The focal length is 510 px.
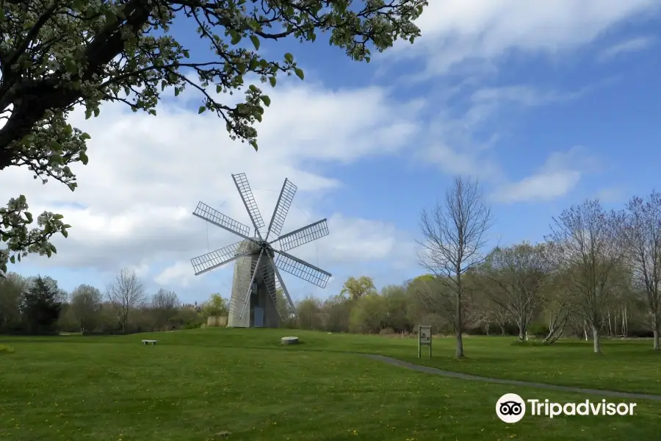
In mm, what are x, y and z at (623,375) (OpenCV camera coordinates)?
(12469, 6618, 21891)

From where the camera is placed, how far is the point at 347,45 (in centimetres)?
488

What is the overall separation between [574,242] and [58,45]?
4042cm

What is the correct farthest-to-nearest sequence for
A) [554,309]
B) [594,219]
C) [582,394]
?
[554,309] → [594,219] → [582,394]

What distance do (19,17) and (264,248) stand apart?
159ft

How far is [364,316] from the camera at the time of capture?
74125mm

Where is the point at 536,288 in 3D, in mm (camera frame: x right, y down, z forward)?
(19659, 6483, 49031)

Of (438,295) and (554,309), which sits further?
(438,295)

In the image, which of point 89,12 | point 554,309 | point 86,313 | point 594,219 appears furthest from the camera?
point 86,313

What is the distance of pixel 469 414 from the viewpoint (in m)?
13.4

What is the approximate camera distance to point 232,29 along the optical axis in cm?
364

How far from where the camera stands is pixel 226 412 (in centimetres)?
1445

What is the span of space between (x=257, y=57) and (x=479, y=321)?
194 feet

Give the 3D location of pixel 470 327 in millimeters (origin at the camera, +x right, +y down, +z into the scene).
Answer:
(18261, 13947, 67062)

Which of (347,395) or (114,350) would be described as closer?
(347,395)

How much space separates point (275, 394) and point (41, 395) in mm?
7898

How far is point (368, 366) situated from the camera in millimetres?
26250

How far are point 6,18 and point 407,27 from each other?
11.5 ft

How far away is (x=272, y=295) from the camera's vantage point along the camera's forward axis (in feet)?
178

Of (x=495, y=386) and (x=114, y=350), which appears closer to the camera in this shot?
(x=495, y=386)

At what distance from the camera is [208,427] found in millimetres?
12836

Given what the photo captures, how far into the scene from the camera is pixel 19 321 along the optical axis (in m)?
70.7

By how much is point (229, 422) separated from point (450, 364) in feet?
55.0
